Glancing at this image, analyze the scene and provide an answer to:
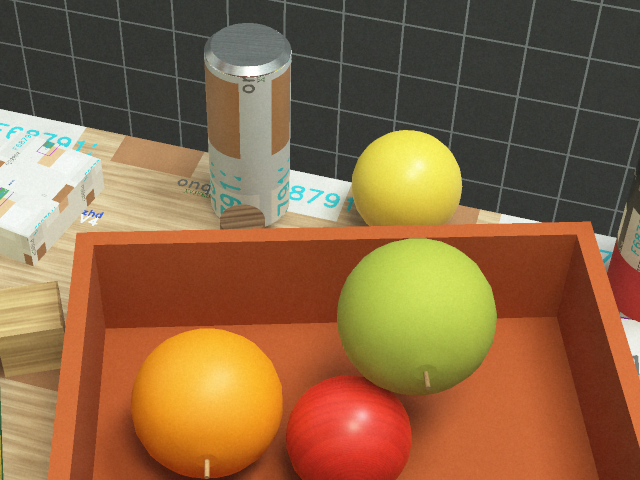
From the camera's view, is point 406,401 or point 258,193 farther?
point 258,193

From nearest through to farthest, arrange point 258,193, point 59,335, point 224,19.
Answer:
point 59,335 < point 258,193 < point 224,19

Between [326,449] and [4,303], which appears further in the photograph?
[4,303]

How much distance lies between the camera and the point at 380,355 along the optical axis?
24.26 inches

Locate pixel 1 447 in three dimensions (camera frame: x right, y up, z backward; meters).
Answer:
(-0.178, -0.116, -0.686)

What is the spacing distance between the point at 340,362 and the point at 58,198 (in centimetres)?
21.7

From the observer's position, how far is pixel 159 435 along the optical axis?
24.79 inches

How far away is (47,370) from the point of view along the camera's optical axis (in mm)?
730

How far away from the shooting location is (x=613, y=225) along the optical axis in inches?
47.94

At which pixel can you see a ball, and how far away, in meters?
(406, 181), 0.767 meters

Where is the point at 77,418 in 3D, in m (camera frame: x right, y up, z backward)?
(-0.122, -0.090, -0.618)

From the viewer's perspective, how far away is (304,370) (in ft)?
2.397

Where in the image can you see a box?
(42, 193)

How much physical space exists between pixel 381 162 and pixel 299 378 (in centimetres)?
14.9

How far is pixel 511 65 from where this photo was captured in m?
1.122

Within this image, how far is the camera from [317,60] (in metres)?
1.180

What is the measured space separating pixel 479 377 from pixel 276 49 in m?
0.231

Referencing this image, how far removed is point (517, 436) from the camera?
70.0 centimetres

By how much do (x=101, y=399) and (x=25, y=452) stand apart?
52 mm
